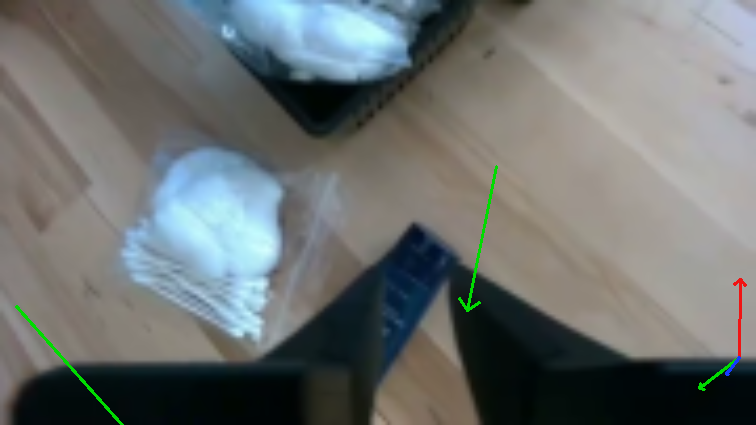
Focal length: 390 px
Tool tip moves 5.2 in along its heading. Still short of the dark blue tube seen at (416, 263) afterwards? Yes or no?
No
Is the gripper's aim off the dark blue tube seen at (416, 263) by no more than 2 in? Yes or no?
Yes
